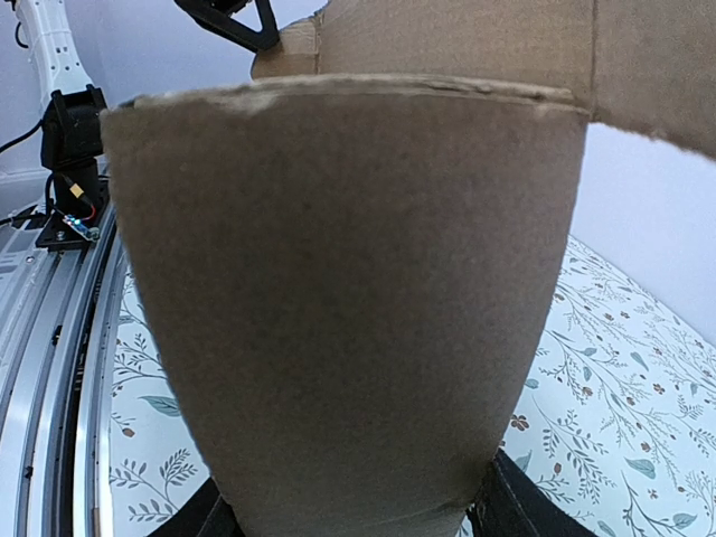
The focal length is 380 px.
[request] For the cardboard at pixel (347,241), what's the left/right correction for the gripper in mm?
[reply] That's 3 mm left.
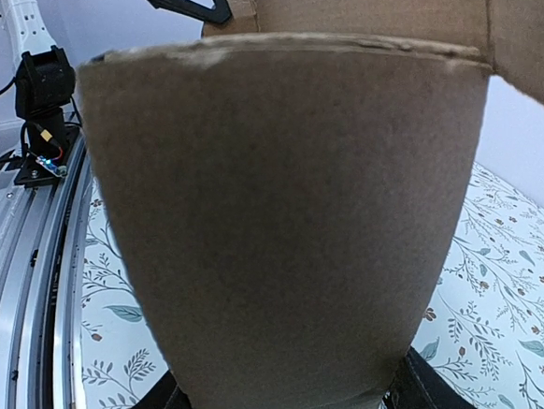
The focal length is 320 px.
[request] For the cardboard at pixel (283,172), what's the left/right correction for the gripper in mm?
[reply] That's 3 mm left.
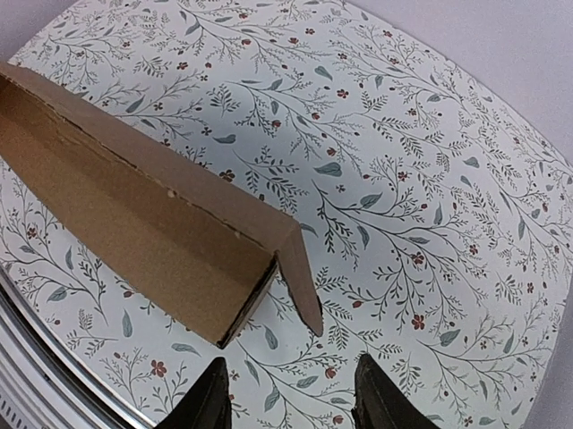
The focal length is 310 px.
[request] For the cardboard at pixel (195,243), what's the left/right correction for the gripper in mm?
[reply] That's 42 mm left.
